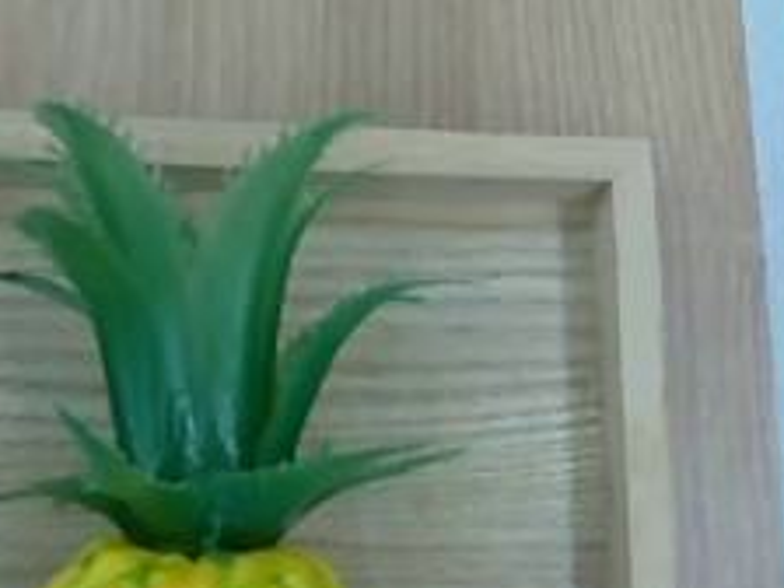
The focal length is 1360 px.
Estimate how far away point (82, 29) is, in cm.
24.7
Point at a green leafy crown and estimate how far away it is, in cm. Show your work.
Location: (201, 467)
Edges: (208, 552), (224, 191)
Size in pixels = √((224 - 208)² + (552 - 191)²) = 361 px
Actual size ≈ 5.0 cm
Depth = focal length · actual size / size in pixels = 1360 · 5.0 / 361 = 18.8 cm
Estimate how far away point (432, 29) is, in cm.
26.2
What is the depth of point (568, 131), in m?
0.27
